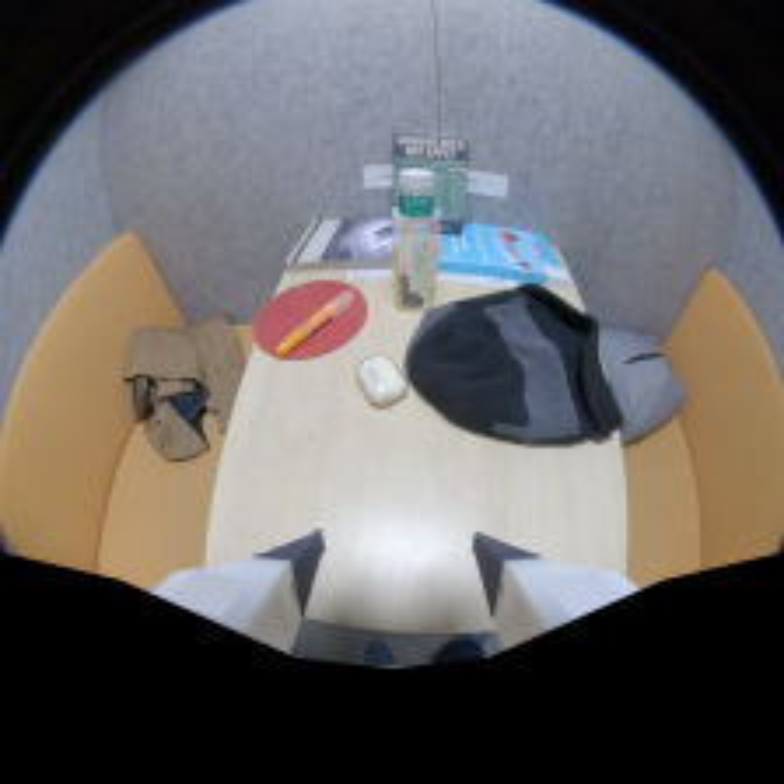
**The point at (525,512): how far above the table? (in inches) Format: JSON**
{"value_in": 0.0}

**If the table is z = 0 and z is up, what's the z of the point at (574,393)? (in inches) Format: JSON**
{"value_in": 1.2}

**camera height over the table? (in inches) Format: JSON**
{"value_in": 11.3}

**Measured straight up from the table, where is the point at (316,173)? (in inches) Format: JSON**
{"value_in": 5.8}

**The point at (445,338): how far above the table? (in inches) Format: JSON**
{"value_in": 1.6}

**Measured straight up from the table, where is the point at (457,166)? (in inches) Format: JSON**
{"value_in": 6.4}

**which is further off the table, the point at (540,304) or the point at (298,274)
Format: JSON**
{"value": "point at (540,304)"}

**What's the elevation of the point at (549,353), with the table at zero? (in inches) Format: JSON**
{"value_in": 1.3}

